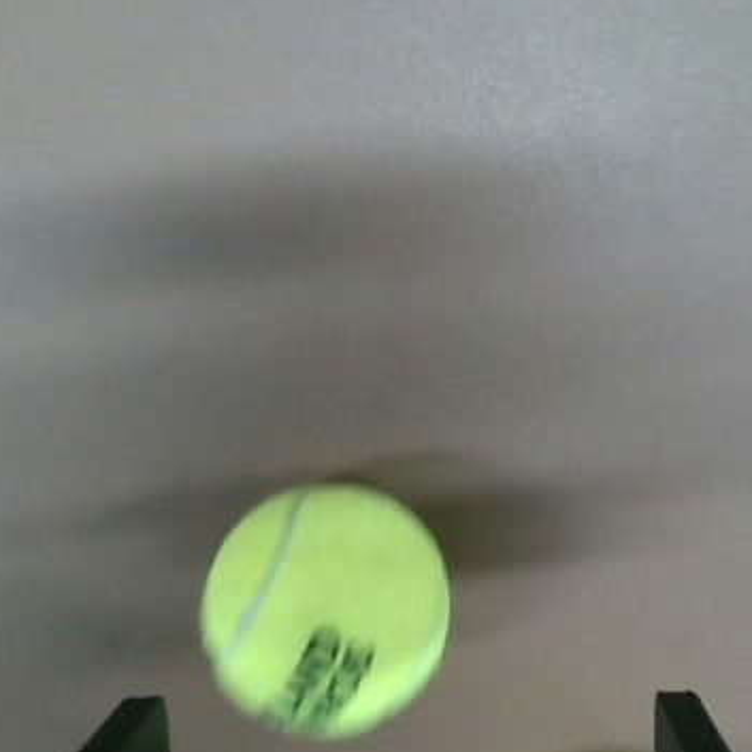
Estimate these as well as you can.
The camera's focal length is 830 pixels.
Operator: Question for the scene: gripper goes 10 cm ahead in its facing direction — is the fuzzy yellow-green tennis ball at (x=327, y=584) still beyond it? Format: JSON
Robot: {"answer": false}
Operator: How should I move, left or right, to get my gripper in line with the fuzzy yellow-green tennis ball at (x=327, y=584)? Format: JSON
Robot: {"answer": "left"}
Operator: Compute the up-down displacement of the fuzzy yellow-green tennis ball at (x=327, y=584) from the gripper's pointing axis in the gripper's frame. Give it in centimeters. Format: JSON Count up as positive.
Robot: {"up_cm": 0.9}
